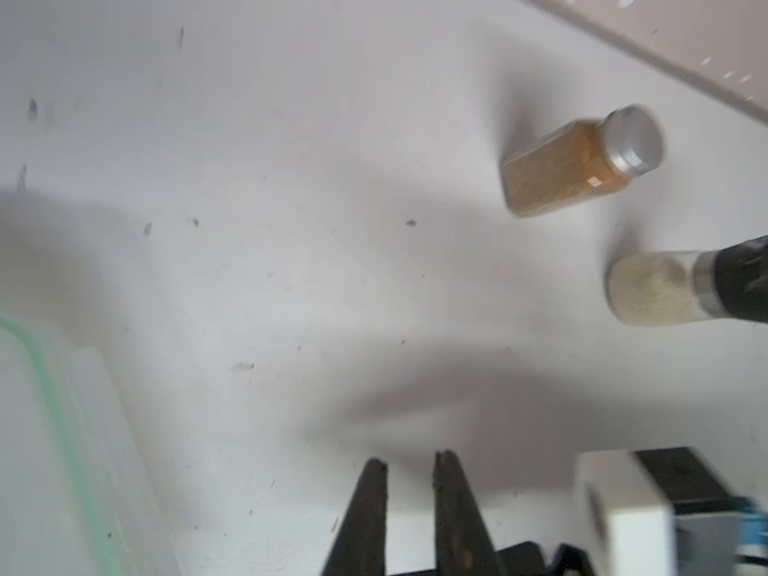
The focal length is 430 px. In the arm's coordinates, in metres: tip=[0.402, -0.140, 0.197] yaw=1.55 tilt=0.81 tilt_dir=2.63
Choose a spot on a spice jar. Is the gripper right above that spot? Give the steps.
Spice jar: at (586, 161)
Going straight down, the gripper lands at: (265, 385)
Error right in the image ≈ 0.186 m
Error up in the image ≈ 0.135 m
Image right, in the arm's axes = (cos(yaw), sin(yaw)) = (cos(1.55), sin(1.55)) = (0.021, 1.000)
Image up, in the arm's axes = (-sin(yaw), cos(yaw)) = (-1.000, 0.021)
Move = error right × image right + error up × image up = 0.186 × (0.021, 1.000) + 0.135 × (-1.000, 0.021) = (-0.131, 0.189) m
Goal = tip + move = (0.402, -0.140) + (-0.131, 0.189) = (0.271, 0.049) m
Length of the move = √((-0.131)² + 0.189²) = 0.230 m
Lined up (within 0.02 m)? 0.230 ≥ 0.02, so no
